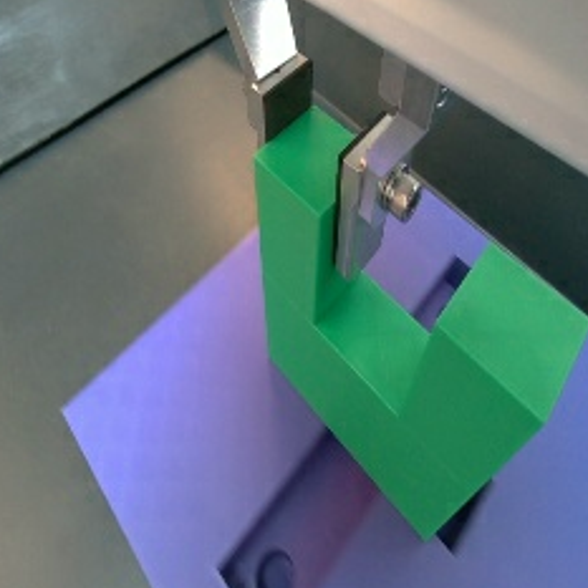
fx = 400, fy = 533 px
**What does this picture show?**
A metal gripper grasps one arm of a green U-shaped block above a purple board with a recess in it, on a grey surface.

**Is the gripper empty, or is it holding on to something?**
The gripper is holding on to something.

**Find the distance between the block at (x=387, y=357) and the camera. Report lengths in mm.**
156

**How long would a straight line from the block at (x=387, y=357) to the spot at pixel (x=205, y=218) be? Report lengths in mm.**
212

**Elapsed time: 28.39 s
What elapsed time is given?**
The elapsed time given is 28.39 s.

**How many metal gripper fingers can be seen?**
Two fingers

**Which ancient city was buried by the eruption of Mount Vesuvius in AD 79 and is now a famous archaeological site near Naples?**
The city was Pompeii.

